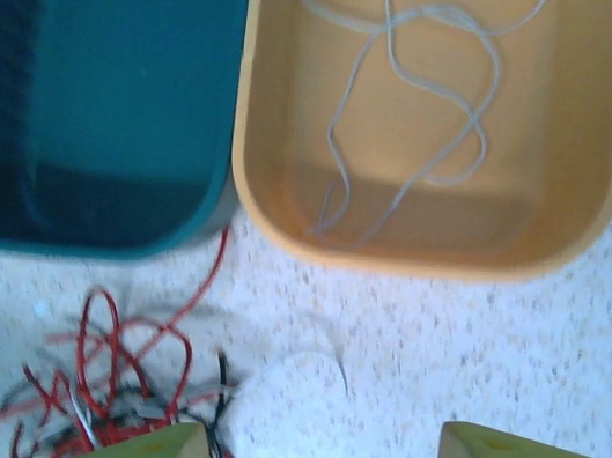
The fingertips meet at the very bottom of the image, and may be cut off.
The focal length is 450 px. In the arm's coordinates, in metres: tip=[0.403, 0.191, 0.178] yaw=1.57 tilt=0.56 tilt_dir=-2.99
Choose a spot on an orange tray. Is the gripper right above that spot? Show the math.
Orange tray: at (594, 169)
Where the gripper would land: (350, 366)
Error right in the picture ~ 0.108 m
Error up in the picture ~ 0.089 m
Picture right, in the arm's axes = (cos(yaw), sin(yaw)) = (cos(1.57), sin(1.57)) = (0.001, 1.000)
Picture up, in the arm's axes = (-sin(yaw), cos(yaw)) = (-1.000, 0.001)
Move = error right * picture right + error up * picture up = 0.108 * (0.001, 1.000) + 0.089 * (-1.000, 0.001) = (-0.089, 0.108) m
Goal = tip + move = (0.403, 0.191) + (-0.089, 0.108) = (0.314, 0.299) m
Length of the move = sqrt((-0.089)**2 + 0.108**2) = 0.140 m
Lined up (within 0.02 m)? 0.140 >= 0.02, so no
